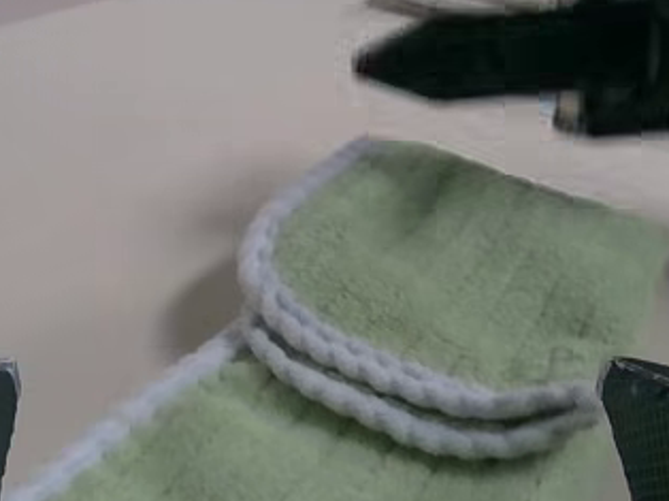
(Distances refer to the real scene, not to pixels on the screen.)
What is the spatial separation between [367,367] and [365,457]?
2.5cm

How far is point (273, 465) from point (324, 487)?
1.3 cm

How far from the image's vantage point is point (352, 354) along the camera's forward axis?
22.5 cm

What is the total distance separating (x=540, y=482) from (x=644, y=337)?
3.62 inches

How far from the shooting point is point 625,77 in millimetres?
286

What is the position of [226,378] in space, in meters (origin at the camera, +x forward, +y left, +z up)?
(0.226, 0.029, -0.035)

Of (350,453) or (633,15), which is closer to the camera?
(350,453)

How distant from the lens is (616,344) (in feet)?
0.821

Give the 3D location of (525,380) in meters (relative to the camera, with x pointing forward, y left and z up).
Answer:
(0.230, -0.051, -0.035)

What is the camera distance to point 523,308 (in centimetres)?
25.5

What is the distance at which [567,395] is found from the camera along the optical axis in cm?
22.6

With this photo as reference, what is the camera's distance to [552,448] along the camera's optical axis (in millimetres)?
222

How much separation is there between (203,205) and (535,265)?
13.3 cm

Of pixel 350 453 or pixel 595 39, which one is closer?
pixel 350 453

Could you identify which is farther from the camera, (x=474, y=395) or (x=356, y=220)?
(x=356, y=220)

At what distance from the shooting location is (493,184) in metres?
0.302

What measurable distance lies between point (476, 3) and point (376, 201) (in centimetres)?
43.2

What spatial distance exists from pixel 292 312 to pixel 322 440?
4.0cm

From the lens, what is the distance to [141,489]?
184 millimetres

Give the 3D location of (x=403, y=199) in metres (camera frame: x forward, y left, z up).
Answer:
(0.291, -0.023, 0.017)

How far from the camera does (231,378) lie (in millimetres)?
226
